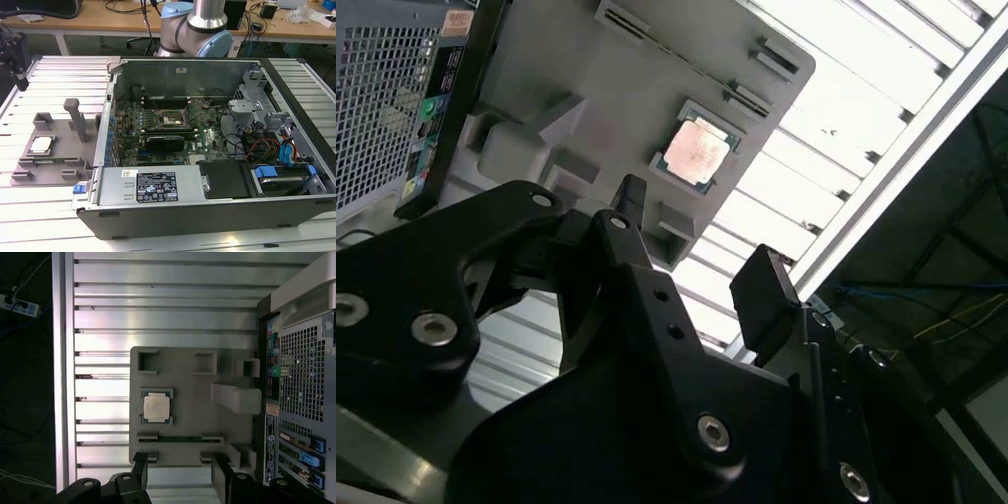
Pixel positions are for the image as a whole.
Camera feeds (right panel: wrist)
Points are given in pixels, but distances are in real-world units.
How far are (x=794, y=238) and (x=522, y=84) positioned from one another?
0.886ft

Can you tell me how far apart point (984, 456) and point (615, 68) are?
4.496 feet

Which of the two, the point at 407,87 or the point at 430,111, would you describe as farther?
the point at 430,111

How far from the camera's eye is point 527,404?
0.06 m

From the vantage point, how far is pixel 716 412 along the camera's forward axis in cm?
6.6

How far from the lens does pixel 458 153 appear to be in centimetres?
35.3

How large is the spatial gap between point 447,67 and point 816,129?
28.6 cm

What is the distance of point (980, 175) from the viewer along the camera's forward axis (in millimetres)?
1177

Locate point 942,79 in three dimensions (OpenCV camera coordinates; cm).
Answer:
(21.6, -13.6, 32.7)

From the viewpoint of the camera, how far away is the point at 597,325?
0.09 metres

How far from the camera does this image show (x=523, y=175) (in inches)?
8.43

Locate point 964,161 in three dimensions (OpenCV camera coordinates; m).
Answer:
(0.830, -0.248, 1.160)

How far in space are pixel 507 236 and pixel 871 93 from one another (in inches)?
13.19

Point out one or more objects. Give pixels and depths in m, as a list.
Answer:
- cpu [695,148]: 0.331 m

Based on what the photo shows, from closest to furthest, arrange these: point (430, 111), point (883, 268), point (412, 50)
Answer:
point (412, 50)
point (430, 111)
point (883, 268)

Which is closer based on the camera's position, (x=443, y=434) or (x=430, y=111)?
(x=443, y=434)

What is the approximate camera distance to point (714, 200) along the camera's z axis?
367 mm

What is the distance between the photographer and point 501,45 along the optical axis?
1.019 ft
